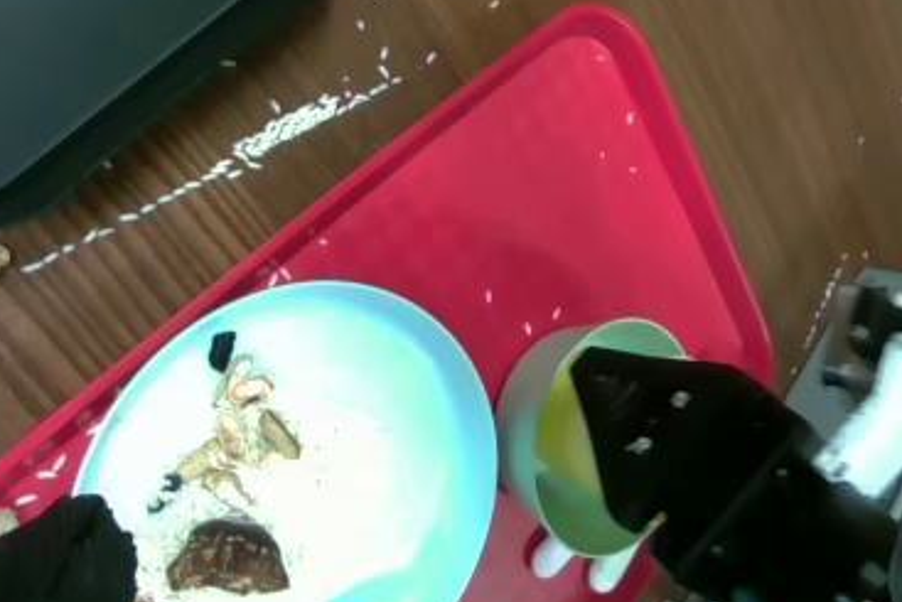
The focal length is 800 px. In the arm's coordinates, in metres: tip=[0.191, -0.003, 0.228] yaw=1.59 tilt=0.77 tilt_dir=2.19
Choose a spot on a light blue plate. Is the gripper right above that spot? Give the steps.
Light blue plate: pixel (345, 342)
Spot straight below the gripper: (86, 317)
Error right in the picture: about 0.098 m
Error up in the picture: about -0.017 m
Picture right, in the arm's axes = (cos(yaw), sin(yaw)) = (cos(1.59), sin(1.59)) = (-0.019, 1.000)
Picture up, in the arm's axes = (-sin(yaw), cos(yaw)) = (-1.000, -0.019)
Move = error right * picture right + error up * picture up = 0.098 * (-0.019, 1.000) + (-0.017) * (-1.000, -0.019) = (0.015, 0.098) m
Goal = tip + move = (0.191, -0.003) + (0.015, 0.098) = (0.206, 0.095) m
Length of the move = sqrt(0.015^2 + 0.098^2) = 0.099 m
Lined up (within 0.02 m)? 0.099 >= 0.02, so no
